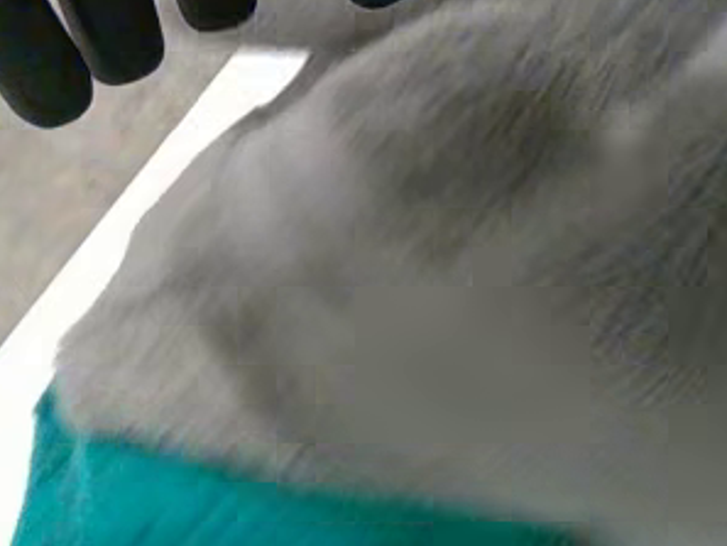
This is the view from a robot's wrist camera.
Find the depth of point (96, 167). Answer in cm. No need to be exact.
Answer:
58
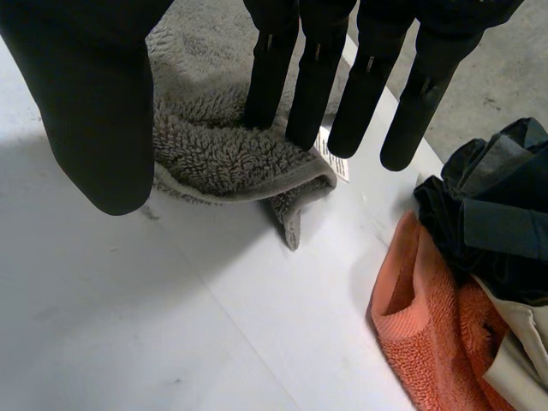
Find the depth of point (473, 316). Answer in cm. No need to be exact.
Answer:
21
